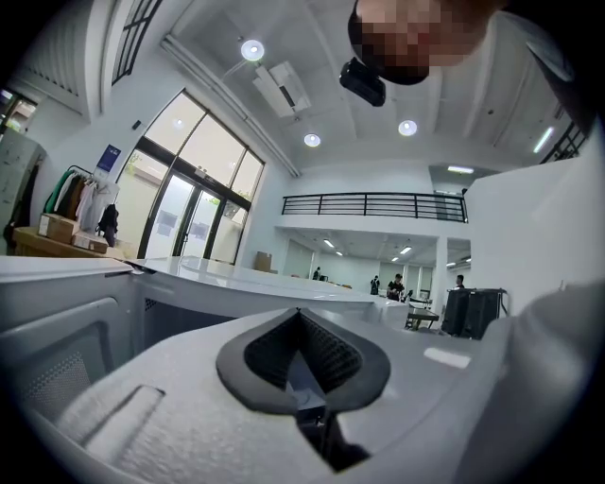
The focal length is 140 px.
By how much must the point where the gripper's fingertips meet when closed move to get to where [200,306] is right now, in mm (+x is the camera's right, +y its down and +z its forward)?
(-111, 15, 12)

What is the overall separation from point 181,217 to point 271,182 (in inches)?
113.75

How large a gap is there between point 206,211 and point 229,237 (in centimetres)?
93.8

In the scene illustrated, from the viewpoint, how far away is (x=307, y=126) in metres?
3.901

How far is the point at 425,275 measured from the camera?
428.0cm

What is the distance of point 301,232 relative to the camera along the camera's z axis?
16.428 feet

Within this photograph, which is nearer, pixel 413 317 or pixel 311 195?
pixel 413 317

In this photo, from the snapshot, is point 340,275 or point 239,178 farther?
point 340,275

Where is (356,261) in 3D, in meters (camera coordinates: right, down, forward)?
(2.225, 0.837, 5.424)

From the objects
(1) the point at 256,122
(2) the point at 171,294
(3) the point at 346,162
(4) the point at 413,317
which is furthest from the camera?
(3) the point at 346,162

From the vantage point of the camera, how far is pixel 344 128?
3.712 metres

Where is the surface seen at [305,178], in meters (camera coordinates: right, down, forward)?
(0.183, -2.239, 4.899)

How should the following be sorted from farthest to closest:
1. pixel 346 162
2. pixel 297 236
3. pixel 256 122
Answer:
1. pixel 297 236
2. pixel 346 162
3. pixel 256 122

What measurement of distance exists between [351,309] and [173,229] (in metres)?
3.595

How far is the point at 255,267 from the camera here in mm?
4093

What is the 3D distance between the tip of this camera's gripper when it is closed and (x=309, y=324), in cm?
2.1

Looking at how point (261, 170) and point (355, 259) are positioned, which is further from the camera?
point (355, 259)

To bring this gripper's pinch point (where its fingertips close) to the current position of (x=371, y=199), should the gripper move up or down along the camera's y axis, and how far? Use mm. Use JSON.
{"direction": "up", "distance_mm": 1196}

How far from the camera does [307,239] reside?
5599mm

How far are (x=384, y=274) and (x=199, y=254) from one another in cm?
599.4

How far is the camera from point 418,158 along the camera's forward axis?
324.4cm

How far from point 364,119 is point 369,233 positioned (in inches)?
136.89

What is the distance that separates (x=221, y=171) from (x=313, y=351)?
14.102ft

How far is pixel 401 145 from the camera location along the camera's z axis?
138.80 inches

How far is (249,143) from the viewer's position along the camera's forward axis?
146.32 inches

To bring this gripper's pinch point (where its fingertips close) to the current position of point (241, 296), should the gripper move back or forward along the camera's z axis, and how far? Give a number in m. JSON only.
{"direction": "forward", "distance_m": 0.031}

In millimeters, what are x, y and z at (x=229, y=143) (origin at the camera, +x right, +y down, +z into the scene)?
(-2016, -2748, 3341)
